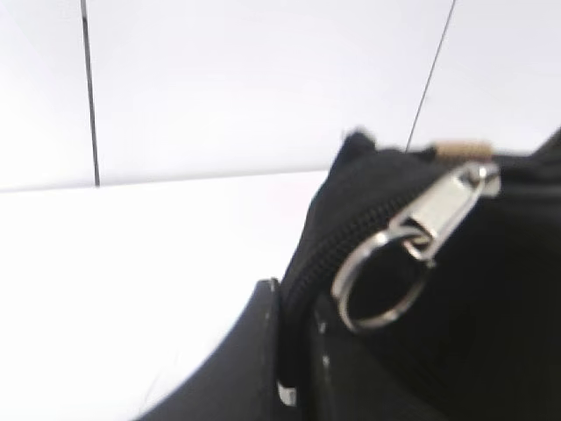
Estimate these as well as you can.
Query: Is the spot at [110, 288] set back farther from the camera than the spot at [239, 112]?
Result: no
Query: Which is farther away in this picture, the spot at [318, 389] or the spot at [164, 120]?
Result: the spot at [164, 120]
Query: At what distance from the camera does the spot at [138, 267] appear?
Result: ~38 cm
Query: depth from camera for the spot at [40, 339]
Result: ~31 cm
